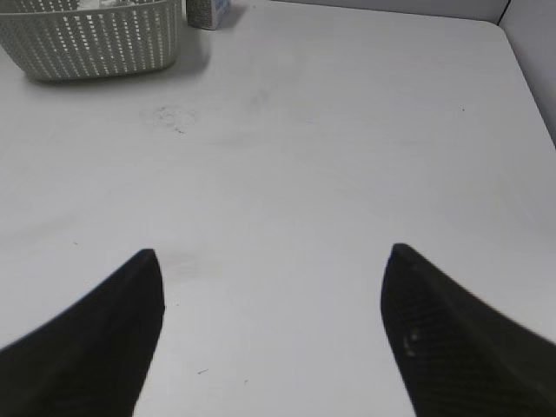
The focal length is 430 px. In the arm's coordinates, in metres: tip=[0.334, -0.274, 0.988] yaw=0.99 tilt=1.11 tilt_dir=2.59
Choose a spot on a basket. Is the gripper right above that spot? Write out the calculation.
Basket: at (56, 41)
Where the gripper would land: below the picture
Offset right in the picture ≈ -0.229 m
Offset up in the picture ≈ 0.356 m
Picture right, in the arm's axes = (cos(yaw), sin(yaw)) = (cos(0.99), sin(0.99)) = (0.549, 0.836)
Picture up, in the arm's axes = (-sin(yaw), cos(yaw)) = (-0.836, 0.549)
Move = offset right · picture right + offset up · picture up = -0.229 · (0.549, 0.836) + 0.356 · (-0.836, 0.549) = (-0.423, 0.004) m
New position = tip + move = (0.334, -0.274) + (-0.423, 0.004) = (-0.089, -0.270) m
Length of the move = √((-0.423)² + 0.004²) = 0.423 m
Lined up (within 0.02 m)? 0.423 ≥ 0.02, so no
